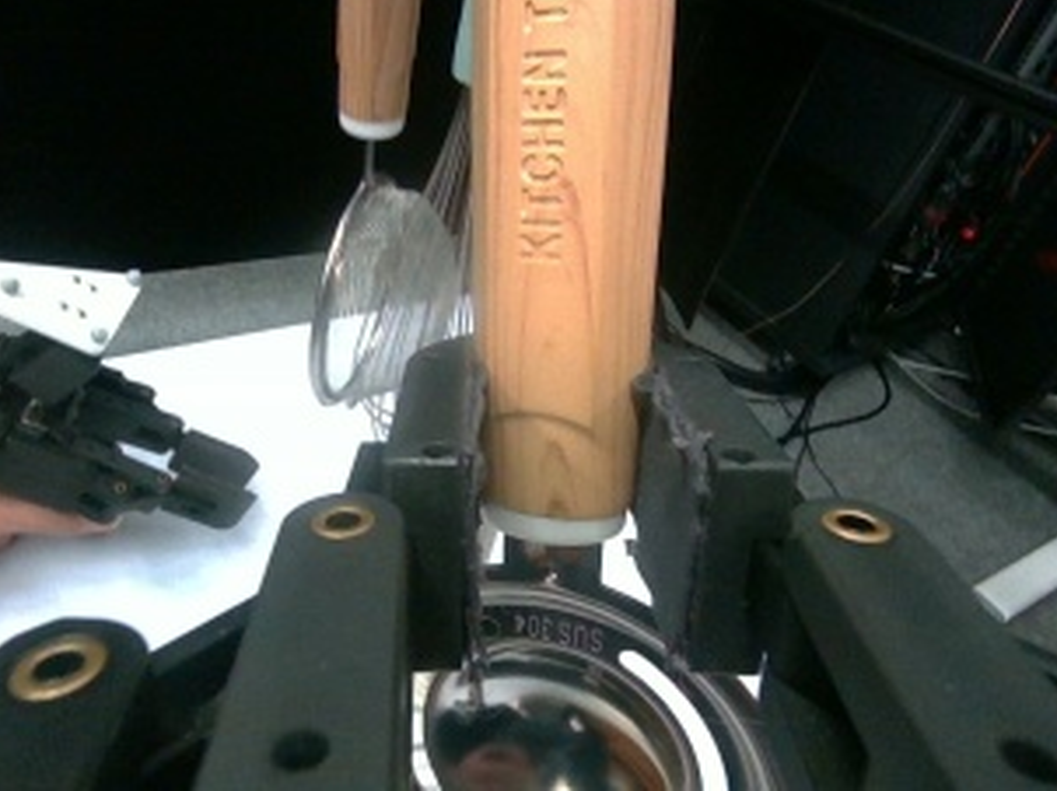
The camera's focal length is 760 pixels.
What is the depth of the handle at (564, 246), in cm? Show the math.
Actual size ~ 2.3 cm
Endpoints: (473, 244), (655, 249)
Size in pixels = sqrt((655 - 473)**2 + (249 - 244)**2) = 182 px
Distance from the camera = focal length * actual size / size in pixels = 760 * 2.3 / 182 = 9.6 cm
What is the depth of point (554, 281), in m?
0.092
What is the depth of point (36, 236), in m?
1.279
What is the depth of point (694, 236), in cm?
158.1
